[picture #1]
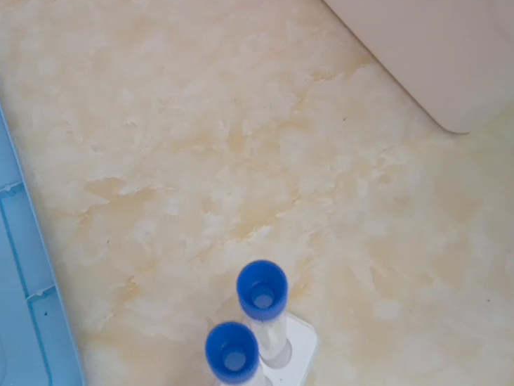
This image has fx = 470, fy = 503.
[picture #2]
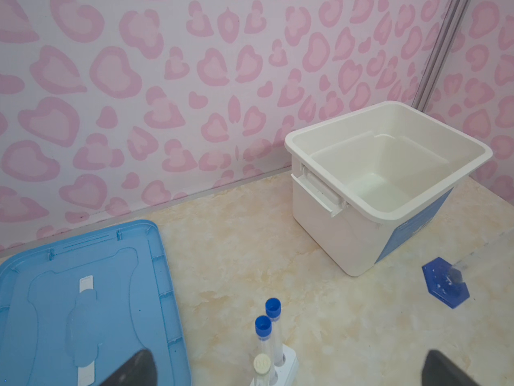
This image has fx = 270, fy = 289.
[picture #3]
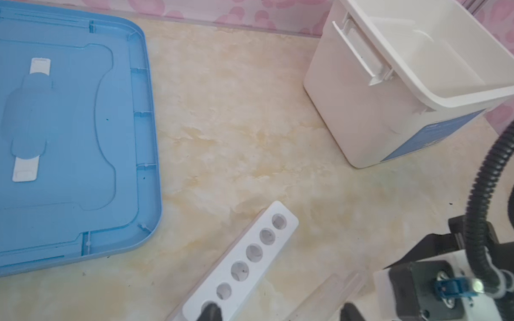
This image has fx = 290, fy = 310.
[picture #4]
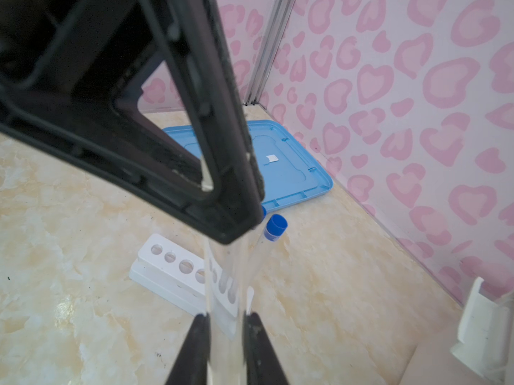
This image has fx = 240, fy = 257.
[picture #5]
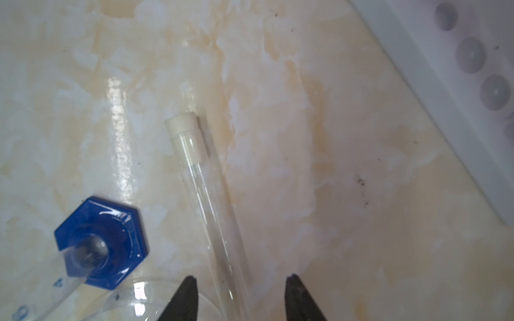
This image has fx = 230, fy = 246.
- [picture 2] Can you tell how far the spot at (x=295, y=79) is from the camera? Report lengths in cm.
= 61.0
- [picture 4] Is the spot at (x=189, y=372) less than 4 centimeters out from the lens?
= no
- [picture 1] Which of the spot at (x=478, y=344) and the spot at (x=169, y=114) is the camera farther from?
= spot at (x=169, y=114)
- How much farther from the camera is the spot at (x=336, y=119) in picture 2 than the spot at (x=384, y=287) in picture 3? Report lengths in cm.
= 34.0
